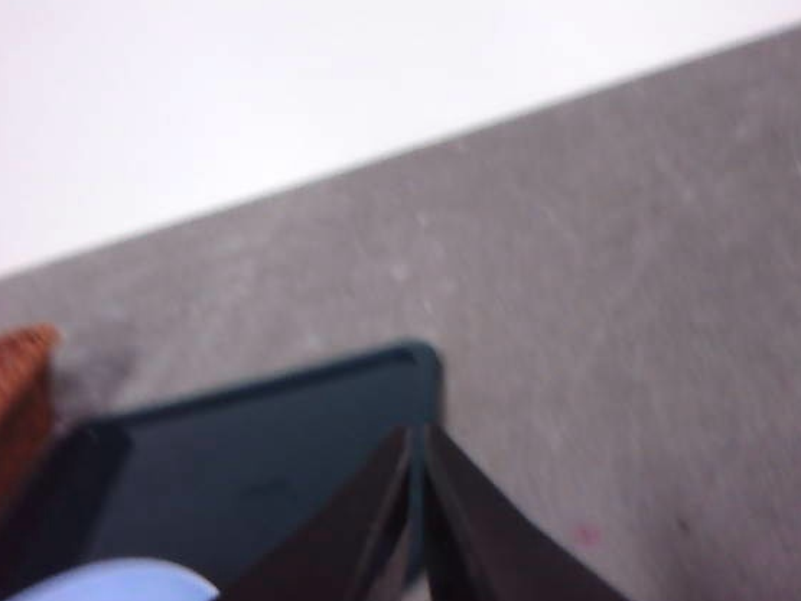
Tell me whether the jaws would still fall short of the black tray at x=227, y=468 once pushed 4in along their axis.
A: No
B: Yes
B

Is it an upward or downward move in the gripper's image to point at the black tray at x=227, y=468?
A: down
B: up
A

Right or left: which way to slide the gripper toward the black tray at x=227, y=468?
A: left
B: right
A

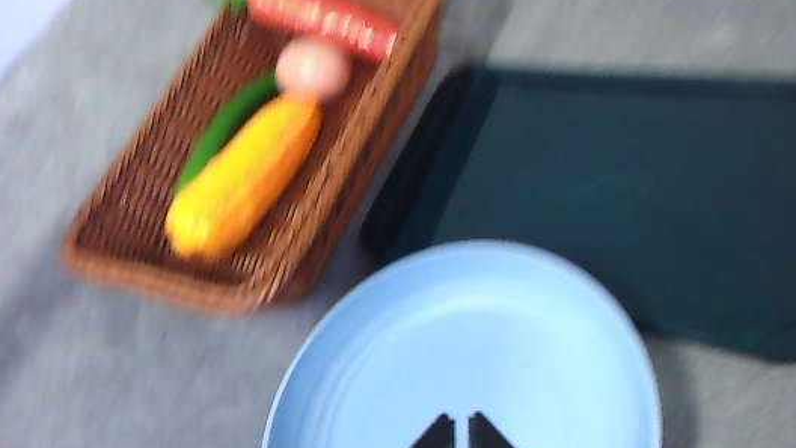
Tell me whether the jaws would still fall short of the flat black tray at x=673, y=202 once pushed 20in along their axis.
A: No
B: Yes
A

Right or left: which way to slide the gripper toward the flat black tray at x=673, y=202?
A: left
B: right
B

